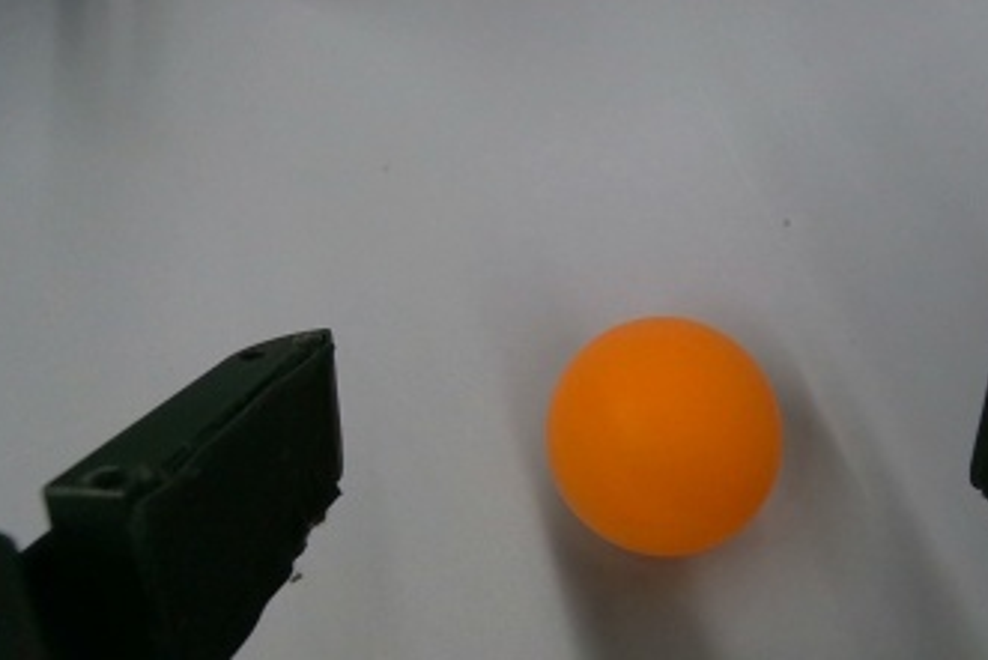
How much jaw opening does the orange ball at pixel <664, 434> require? About 38 millimetres across.
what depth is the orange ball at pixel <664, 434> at That's 97 millimetres.
